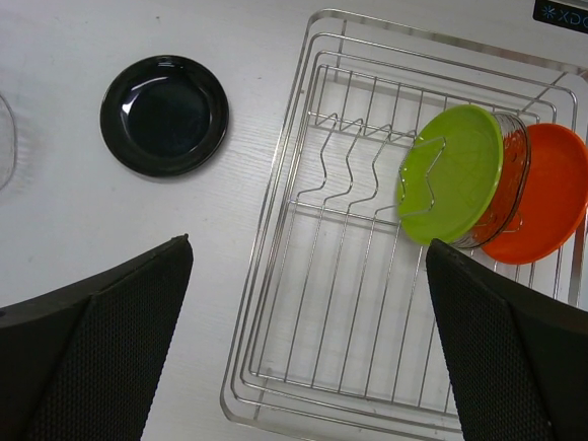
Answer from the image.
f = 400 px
Operator: Toward the orange plate at (558, 193): must the lime green plate at (456, 151) shift left or right in the frame?
Robot: right
Operator: To get to the orange plate at (558, 193) in this view, which way must the dish rack at (337, 357) slide, left or right?
Robot: right
Operator: To get to the lime green plate at (456, 151), does the dish rack at (337, 357) need to travel up or down in the frame?
Robot: up
Operator: vertically in the picture, does the orange plate at (558, 193) go down or up to reach the dish rack at (337, 357)?
Robot: down
